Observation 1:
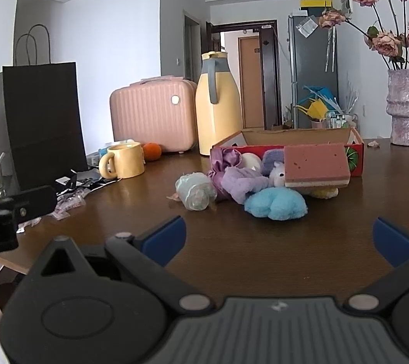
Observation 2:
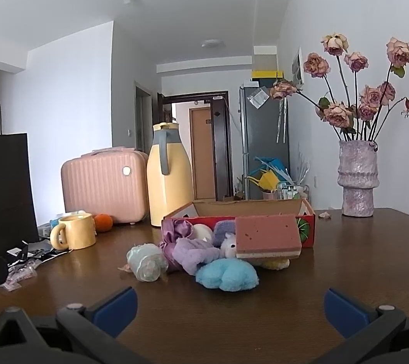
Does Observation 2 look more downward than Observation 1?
no
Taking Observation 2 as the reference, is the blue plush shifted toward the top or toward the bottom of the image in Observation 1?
toward the top
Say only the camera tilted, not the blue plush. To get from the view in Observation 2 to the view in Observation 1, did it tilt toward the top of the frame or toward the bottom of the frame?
toward the bottom of the frame
